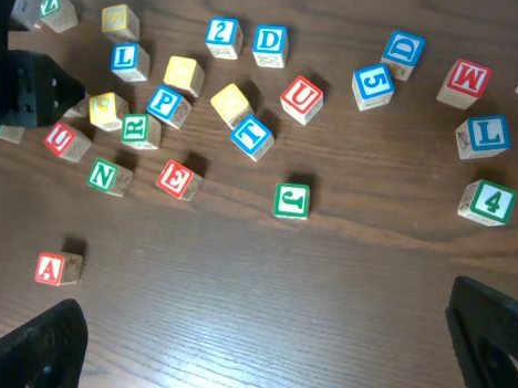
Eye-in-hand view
Operator: Which way must the cube @ (487, 201) move to reach the blue-lettered block @ (372, 83), left or right?
Robot: left
Operator: Retreating from the blue-lettered block @ (372, 83): gripper down or up in the image?
Robot: down
Operator: Toward the blue-lettered block @ (372, 83) in the image: is the cube @ (487, 201) moved up or down?
Robot: up
Operator: Along the gripper's pointing axis, does a displacement of 15 centimetres leave the fingertips short of the plane level with the cube @ (487, 201)? True or false?
Robot: true
